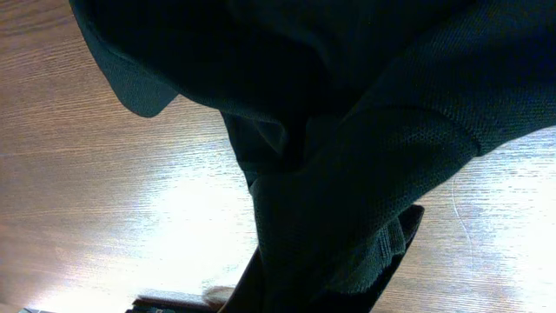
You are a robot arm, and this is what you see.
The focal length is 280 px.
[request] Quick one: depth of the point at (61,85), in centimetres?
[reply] ~25cm
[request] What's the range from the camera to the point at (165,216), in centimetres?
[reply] ~29cm
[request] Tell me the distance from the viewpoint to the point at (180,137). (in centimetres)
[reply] ~24cm
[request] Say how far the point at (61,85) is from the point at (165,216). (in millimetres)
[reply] ~154mm
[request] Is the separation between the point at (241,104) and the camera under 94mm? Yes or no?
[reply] No
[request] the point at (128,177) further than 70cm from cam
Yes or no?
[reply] No
